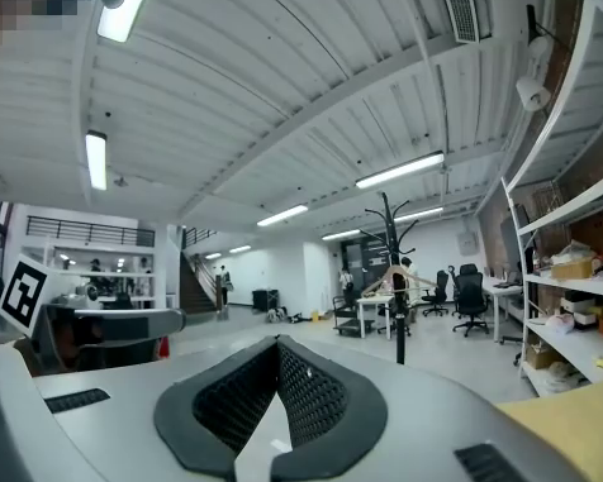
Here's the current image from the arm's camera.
The coat rack @ x=398, y=291 or the spot at x=342, y=162, which one's closer?
the coat rack @ x=398, y=291

what is distance of the spot at x=199, y=95 to the camera
4.4 ft

Please determine how far apart the spot at x=312, y=204 and the coat rack @ x=398, y=291 are.
10.6 ft

How far do you reckon the spot at x=188, y=338 is from the spot at x=316, y=161?
14.6 ft

Find the distance between the spot at x=188, y=338 and the camera.
11.7 ft

